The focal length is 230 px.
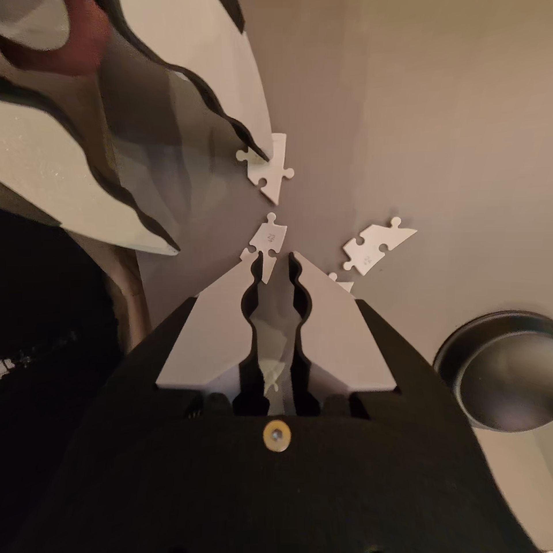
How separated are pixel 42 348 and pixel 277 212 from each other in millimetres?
162

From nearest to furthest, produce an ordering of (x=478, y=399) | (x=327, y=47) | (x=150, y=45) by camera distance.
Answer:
(x=150, y=45) → (x=327, y=47) → (x=478, y=399)

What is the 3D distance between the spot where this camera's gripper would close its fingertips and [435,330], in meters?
0.12

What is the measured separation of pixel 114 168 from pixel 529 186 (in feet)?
0.85

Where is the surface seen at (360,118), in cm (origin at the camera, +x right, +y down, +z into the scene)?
(4.9, -9.2, 13.5)

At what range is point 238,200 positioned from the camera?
15.0cm

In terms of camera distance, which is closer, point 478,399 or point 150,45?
point 150,45

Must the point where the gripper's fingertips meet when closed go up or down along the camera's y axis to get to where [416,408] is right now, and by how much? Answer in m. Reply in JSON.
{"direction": "down", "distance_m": 0.048}

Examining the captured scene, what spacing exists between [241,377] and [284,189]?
4.57 inches

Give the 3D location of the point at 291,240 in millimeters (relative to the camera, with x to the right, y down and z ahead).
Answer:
(10, -24, 153)

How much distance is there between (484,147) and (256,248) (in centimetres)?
14.6

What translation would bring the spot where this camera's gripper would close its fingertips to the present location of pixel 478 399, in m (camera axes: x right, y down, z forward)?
(0.133, 0.096, 0.001)

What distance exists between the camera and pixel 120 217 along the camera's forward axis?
101 mm

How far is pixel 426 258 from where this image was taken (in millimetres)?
149

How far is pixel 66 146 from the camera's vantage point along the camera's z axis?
0.252 ft

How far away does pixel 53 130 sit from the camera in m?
0.07

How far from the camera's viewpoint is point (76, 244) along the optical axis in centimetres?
17.8

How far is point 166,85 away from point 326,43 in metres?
0.10

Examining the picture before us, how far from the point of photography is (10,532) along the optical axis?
0.13m

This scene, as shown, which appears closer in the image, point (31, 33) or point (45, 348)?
point (31, 33)

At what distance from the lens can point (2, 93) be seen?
0.210 ft

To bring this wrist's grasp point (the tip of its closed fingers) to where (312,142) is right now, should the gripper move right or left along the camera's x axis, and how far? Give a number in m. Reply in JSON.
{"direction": "right", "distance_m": 0.021}

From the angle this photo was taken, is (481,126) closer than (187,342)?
No

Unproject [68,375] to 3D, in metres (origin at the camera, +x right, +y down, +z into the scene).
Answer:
(-0.137, 0.065, 0.152)

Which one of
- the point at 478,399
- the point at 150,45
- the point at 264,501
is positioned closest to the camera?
the point at 264,501

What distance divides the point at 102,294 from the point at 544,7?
321 millimetres

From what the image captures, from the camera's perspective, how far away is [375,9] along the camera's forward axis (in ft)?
0.40
